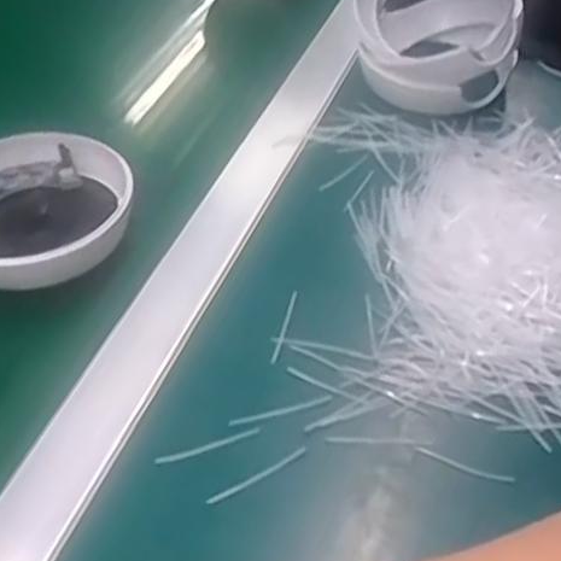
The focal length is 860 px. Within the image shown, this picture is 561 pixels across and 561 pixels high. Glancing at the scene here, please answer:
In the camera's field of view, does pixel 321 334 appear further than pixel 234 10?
No

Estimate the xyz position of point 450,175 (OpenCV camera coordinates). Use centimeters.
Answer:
(11.2, -6.9, 55.7)

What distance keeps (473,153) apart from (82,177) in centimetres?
25.9

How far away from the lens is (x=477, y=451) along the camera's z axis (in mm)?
423

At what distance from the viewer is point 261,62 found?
78.8cm

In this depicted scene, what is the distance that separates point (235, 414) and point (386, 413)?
77 mm

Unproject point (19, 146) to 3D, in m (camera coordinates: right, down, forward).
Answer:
(-0.164, -0.085, 0.550)

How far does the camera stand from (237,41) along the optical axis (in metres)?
0.796

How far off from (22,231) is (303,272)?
0.173 meters

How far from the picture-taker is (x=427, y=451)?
1.390 ft

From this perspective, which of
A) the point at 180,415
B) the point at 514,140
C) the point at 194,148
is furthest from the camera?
the point at 194,148

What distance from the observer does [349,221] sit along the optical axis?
53.7 cm

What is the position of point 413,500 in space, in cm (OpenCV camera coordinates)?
(6.3, 10.4, 40.5)

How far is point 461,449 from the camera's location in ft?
1.389

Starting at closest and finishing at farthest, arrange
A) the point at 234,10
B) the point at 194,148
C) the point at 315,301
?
the point at 315,301 → the point at 234,10 → the point at 194,148

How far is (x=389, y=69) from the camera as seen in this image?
24.01 inches

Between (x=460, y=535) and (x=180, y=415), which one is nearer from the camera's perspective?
(x=460, y=535)

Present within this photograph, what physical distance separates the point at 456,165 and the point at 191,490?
283 mm

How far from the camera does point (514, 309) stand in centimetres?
47.5

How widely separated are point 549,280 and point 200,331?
0.650 feet

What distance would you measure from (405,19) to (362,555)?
43.4 centimetres

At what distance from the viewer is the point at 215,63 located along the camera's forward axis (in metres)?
0.835

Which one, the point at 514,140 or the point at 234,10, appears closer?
the point at 514,140
